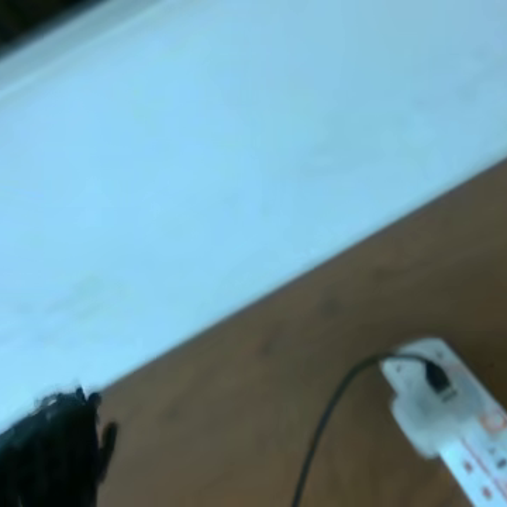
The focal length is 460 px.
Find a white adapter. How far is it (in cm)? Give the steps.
Location: (459, 428)
Edges: (446, 463), (504, 412)
Size in the image = √((504 - 446)² + (463 - 412)²) = 77 px
True size ≈ 6.4 cm
Depth = focal length · true size / size in the image = 460 · 6.4 / 77 = 38.2 cm
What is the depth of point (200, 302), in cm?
60.4
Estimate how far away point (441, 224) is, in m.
0.60
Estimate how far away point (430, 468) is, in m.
0.39
